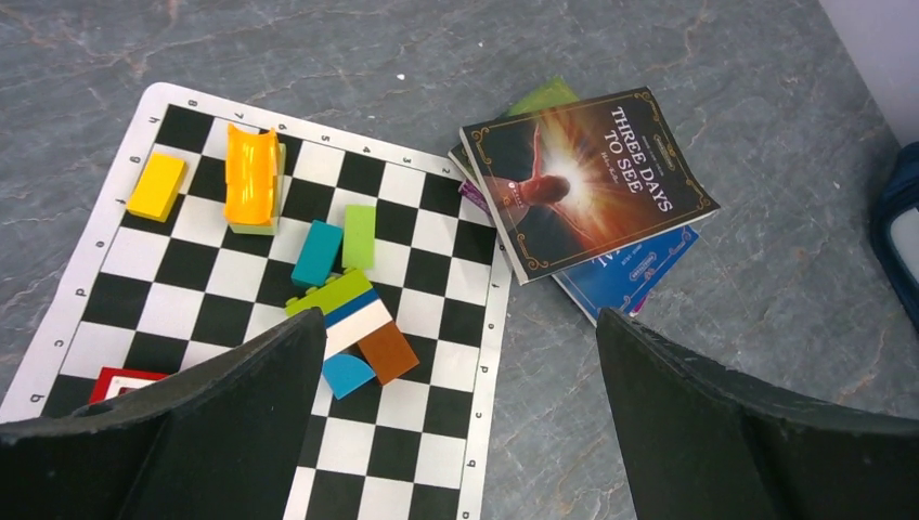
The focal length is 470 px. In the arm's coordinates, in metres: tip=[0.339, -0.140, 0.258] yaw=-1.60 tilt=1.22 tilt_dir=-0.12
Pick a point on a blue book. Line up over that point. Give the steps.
Blue book: at (607, 282)
Where the gripper would land: (396, 377)
Offset right in the picture ~ 0.180 m
Offset up in the picture ~ 0.083 m
Picture right, in the arm's axes = (cos(yaw), sin(yaw)) = (cos(-1.60), sin(-1.60)) = (-0.029, -1.000)
Picture up, in the arm's axes = (-sin(yaw), cos(yaw)) = (1.000, -0.029)
Move = offset right * picture right + offset up * picture up = 0.180 * (-0.029, -1.000) + 0.083 * (1.000, -0.029) = (0.078, -0.182) m
Target = tip + move = (0.339, -0.140) + (0.078, -0.182) = (0.417, -0.322) m
Length of the move = sqrt(0.078**2 + (-0.182)**2) = 0.198 m
Lined up already (within 0.02 m)? 0.198 >= 0.02, so no
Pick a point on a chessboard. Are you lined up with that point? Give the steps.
Chessboard: at (177, 287)
Where the gripper would land: (396, 377)
Offset right in the picture ~ -0.166 m
Offset up in the picture ~ 0.066 m
Picture right, in the arm's axes = (cos(yaw), sin(yaw)) = (cos(-1.60), sin(-1.60)) = (-0.029, -1.000)
Picture up, in the arm's axes = (-sin(yaw), cos(yaw)) = (1.000, -0.029)
Move = offset right * picture right + offset up * picture up = -0.166 * (-0.029, -1.000) + 0.066 * (1.000, -0.029) = (0.071, 0.164) m
Target = tip + move = (0.339, -0.140) + (0.071, 0.164) = (0.410, 0.024) m
Length of the move = sqrt(0.071**2 + 0.164**2) = 0.179 m
Lined up (within 0.02 m)? 0.179 >= 0.02, so no
